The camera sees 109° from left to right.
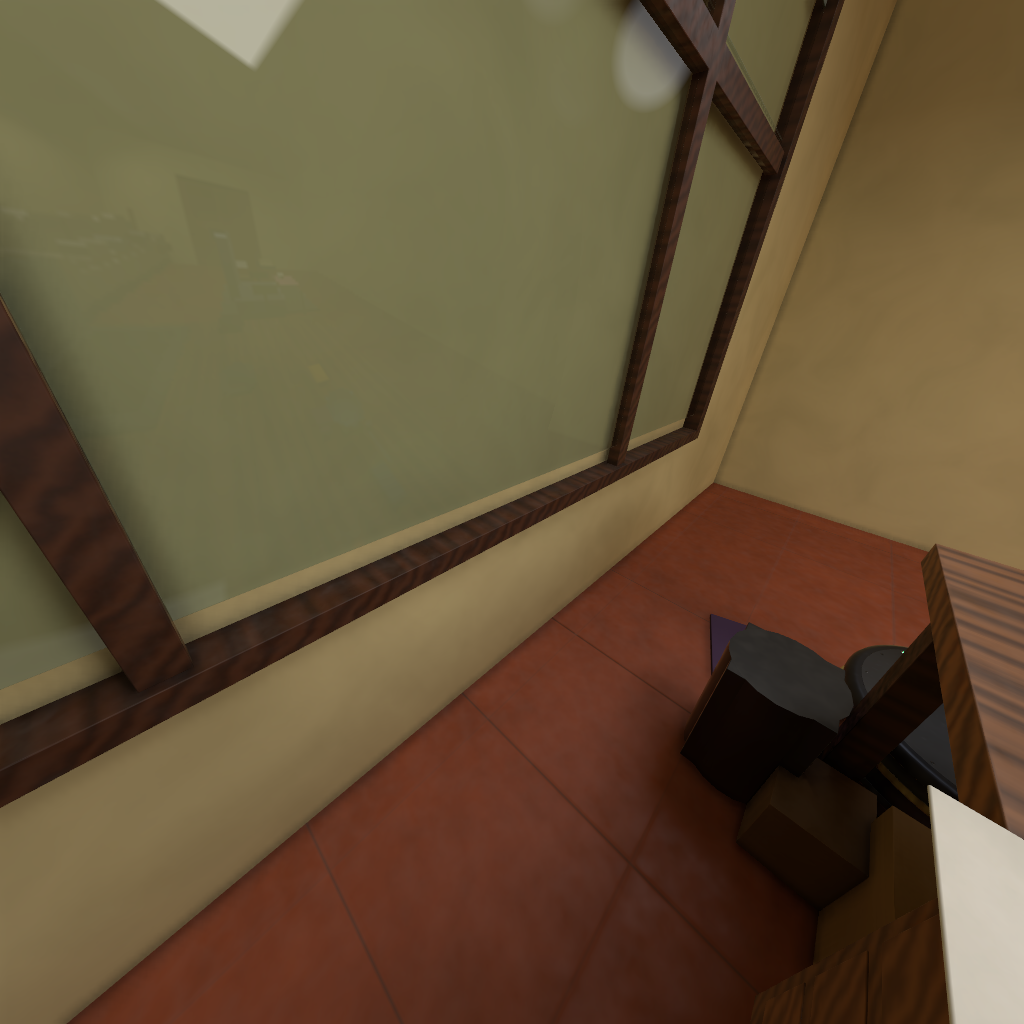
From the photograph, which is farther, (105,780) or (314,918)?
(314,918)

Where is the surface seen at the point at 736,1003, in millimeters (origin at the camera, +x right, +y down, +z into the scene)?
(421, 922, 685)

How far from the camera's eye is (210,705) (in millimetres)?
585

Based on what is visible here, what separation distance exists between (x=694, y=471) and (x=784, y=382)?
0.889m

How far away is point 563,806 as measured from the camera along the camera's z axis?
0.936 meters

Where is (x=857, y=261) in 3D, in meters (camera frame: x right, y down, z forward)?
(1.936, -1.404, 2.044)

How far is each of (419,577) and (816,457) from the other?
2.845m

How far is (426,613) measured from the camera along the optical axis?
896mm

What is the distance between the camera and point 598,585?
170.8 centimetres

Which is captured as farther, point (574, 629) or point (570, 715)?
point (574, 629)

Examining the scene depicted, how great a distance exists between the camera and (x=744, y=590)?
175.8cm

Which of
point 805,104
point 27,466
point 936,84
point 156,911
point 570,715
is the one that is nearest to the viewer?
point 27,466

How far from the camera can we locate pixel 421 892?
0.781 m

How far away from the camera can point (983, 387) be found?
1.889 metres

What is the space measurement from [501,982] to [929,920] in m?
0.715

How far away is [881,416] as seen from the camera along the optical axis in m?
2.171

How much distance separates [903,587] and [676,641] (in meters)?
1.435

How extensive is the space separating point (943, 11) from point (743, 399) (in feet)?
5.762

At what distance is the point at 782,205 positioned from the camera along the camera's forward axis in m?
1.638

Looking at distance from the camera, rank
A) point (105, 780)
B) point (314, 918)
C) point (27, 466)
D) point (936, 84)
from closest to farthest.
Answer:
point (27, 466), point (105, 780), point (314, 918), point (936, 84)

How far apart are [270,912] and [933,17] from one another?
4003 millimetres

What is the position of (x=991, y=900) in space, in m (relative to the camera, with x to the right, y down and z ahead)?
(0.350, 0.284, 0.266)
